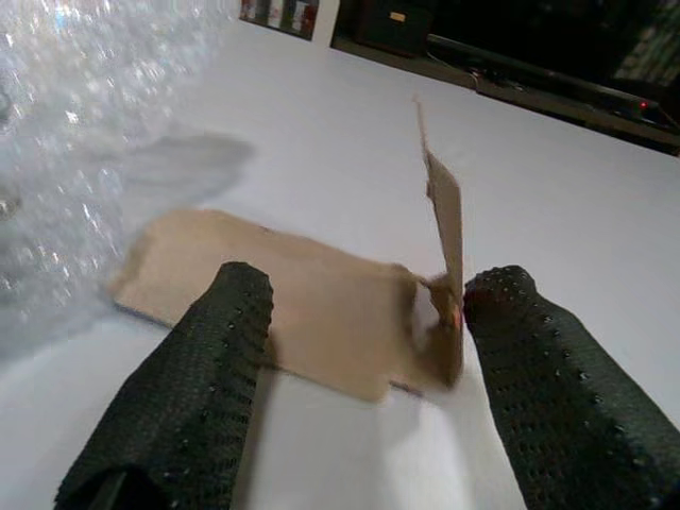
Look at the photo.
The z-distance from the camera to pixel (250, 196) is 18cm.
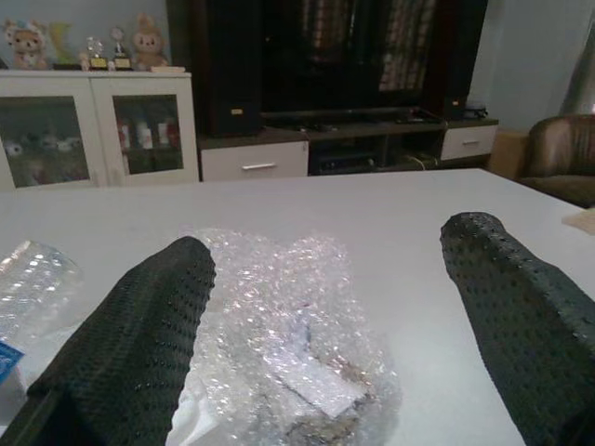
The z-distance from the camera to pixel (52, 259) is 26cm.
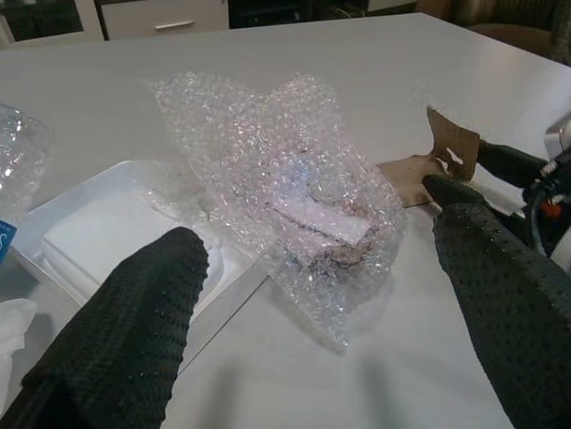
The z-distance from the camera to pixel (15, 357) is 19cm.
